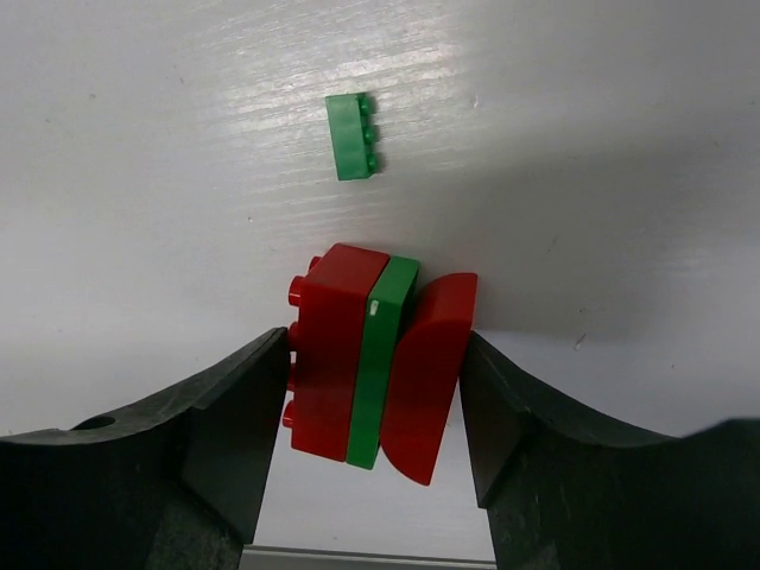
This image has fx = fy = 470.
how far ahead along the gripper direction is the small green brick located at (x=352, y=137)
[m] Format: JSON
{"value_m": 0.037}

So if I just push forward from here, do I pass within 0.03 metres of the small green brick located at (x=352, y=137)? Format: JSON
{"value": false}

